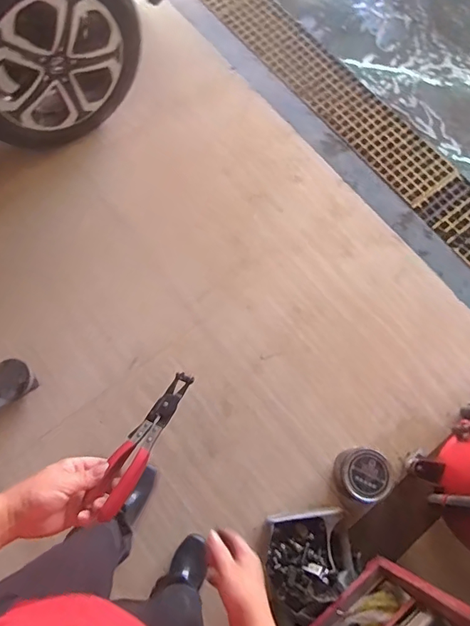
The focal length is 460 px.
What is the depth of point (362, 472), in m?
1.290
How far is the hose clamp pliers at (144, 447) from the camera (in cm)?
59.8
